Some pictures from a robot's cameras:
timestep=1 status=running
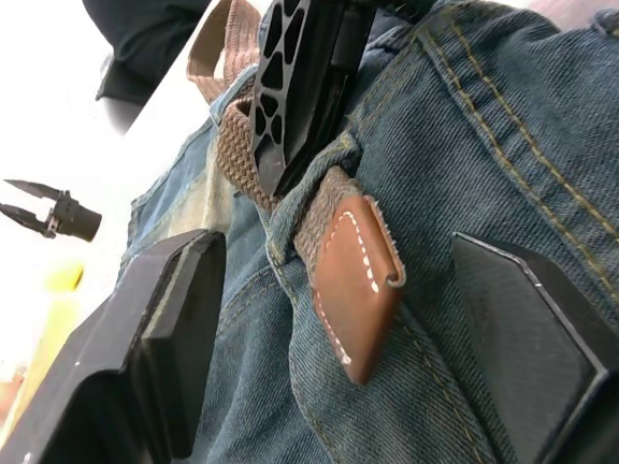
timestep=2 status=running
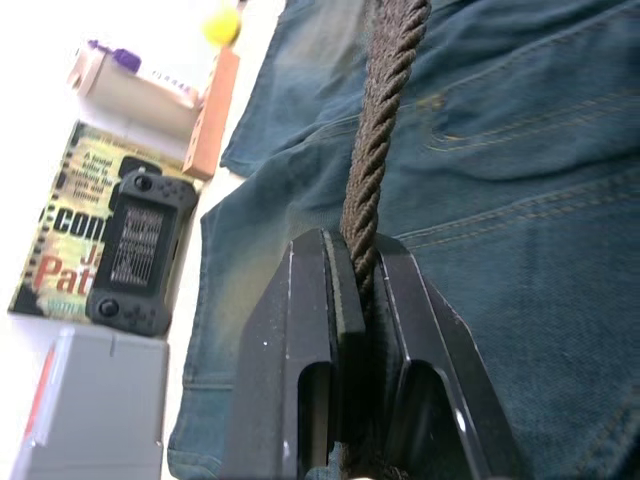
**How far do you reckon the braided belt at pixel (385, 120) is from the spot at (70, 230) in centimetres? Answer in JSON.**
{"answer_cm": 51.9}

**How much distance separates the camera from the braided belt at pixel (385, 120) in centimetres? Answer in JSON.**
{"answer_cm": 8.2}

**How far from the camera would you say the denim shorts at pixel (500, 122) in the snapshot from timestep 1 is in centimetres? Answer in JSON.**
{"answer_cm": 11.0}

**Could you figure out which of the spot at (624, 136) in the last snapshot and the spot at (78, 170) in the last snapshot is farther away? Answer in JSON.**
{"answer": "spot at (78, 170) in the last snapshot"}

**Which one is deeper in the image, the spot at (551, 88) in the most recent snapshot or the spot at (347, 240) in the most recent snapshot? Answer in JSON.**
{"answer": "spot at (551, 88) in the most recent snapshot"}

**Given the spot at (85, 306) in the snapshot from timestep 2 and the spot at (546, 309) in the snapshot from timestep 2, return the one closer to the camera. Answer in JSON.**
{"answer": "spot at (546, 309) in the snapshot from timestep 2"}

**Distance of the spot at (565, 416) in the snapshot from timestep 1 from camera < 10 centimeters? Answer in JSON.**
{"answer": true}

